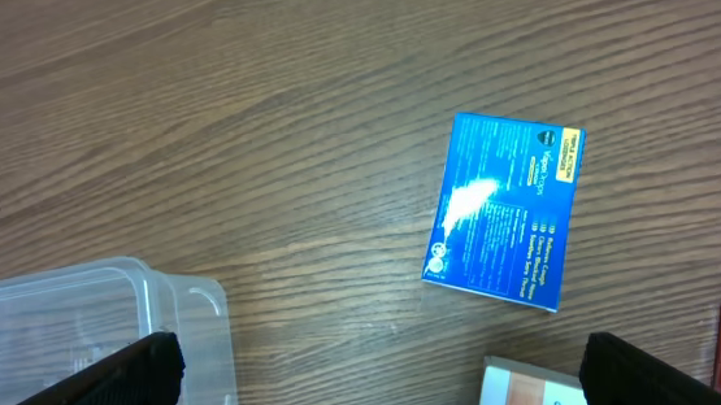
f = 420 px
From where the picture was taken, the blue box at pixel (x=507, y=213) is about 258 millimetres away.
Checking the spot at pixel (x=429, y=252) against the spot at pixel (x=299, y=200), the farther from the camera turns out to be the spot at pixel (x=299, y=200).
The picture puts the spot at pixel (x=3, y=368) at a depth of 340 millimetres.
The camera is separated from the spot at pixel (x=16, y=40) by 402 millimetres.
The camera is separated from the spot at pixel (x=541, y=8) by 307 millimetres.
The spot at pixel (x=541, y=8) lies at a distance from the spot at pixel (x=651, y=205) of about 162 millimetres.
